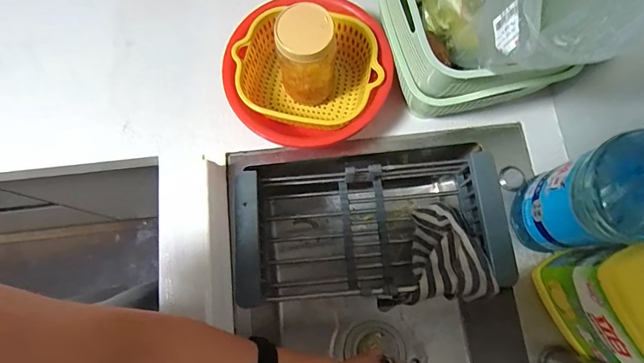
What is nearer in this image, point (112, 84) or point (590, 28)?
point (590, 28)

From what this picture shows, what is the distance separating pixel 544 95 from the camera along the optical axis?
21.96 inches

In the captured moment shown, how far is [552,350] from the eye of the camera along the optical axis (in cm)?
48.1

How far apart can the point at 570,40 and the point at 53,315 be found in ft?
1.388

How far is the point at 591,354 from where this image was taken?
1.422ft

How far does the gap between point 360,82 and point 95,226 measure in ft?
3.664

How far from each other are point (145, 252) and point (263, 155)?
88.8cm

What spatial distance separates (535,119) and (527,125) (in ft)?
0.044

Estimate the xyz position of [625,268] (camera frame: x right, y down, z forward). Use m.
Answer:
(0.276, 0.079, 0.340)

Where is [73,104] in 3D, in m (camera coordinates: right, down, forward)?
(-0.393, -0.122, 0.590)

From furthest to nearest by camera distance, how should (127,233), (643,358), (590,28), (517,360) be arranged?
(127,233), (517,360), (643,358), (590,28)

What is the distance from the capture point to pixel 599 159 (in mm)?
378

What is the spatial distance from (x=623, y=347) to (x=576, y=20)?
31.6cm

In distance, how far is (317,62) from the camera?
1.470 ft

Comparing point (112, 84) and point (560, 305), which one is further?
point (112, 84)

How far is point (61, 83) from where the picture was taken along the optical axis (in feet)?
1.910

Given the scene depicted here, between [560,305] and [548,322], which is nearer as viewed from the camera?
[560,305]

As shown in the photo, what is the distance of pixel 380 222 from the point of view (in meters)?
0.607

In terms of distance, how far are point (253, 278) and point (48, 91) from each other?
0.437 metres

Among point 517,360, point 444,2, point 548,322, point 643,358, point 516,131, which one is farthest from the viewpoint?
point 517,360

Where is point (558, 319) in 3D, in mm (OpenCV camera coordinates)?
(287, 167, 454)

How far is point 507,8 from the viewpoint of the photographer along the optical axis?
0.302 metres

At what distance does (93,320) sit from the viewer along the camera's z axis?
0.888 ft
